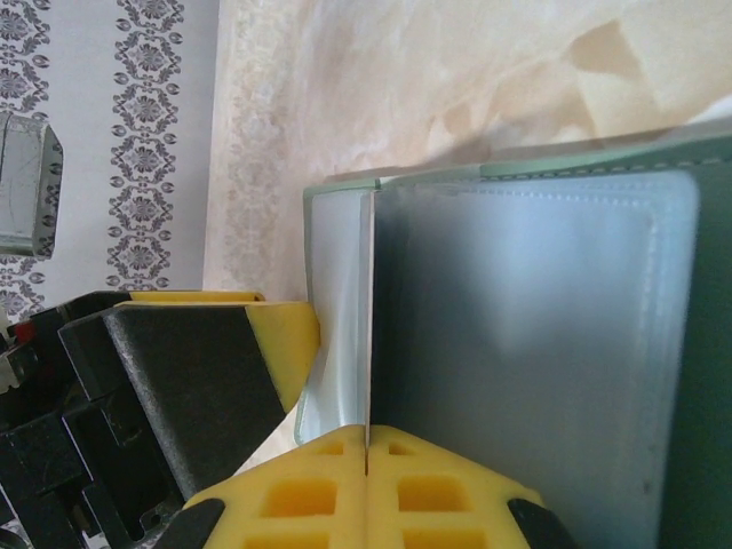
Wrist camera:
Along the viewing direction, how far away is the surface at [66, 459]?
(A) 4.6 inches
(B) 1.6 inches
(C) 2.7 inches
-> A
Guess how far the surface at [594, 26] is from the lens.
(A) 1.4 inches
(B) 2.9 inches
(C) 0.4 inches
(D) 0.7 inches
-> B
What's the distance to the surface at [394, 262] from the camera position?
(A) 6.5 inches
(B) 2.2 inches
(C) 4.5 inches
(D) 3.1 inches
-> C
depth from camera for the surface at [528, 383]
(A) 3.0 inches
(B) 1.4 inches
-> A
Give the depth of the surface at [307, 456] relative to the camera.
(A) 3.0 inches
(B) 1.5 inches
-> A
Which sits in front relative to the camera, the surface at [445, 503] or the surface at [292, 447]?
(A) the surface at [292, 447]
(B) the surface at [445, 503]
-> B
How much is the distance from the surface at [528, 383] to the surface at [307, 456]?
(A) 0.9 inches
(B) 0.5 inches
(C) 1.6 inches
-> C
